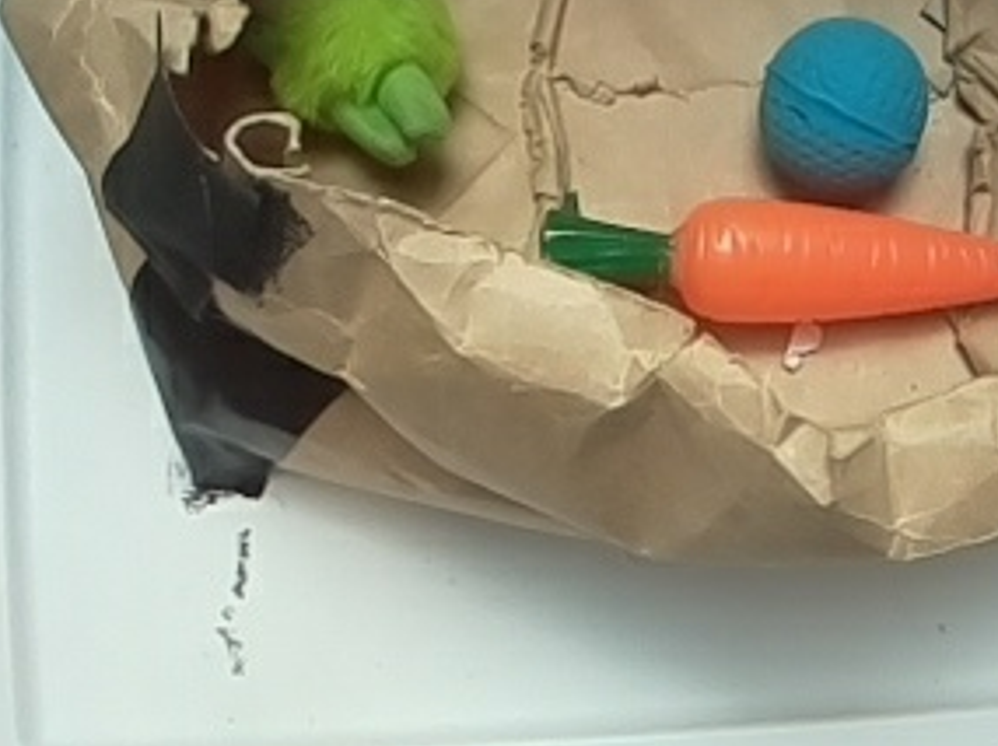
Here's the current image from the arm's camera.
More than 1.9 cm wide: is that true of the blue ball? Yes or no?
yes

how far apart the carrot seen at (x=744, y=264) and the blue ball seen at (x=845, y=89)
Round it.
5 cm

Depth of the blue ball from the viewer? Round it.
27 cm

